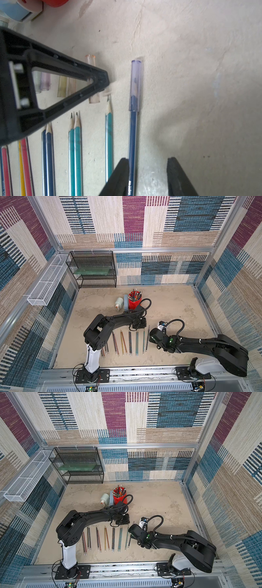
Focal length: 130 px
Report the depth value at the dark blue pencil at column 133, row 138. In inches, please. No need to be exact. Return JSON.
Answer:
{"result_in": 5}
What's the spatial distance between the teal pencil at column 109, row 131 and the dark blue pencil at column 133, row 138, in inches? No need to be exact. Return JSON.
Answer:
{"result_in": 1}
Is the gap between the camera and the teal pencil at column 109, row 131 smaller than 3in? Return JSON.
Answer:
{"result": false}
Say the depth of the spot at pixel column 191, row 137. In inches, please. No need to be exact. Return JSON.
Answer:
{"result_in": 4}
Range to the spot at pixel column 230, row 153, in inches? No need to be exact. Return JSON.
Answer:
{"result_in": 4}
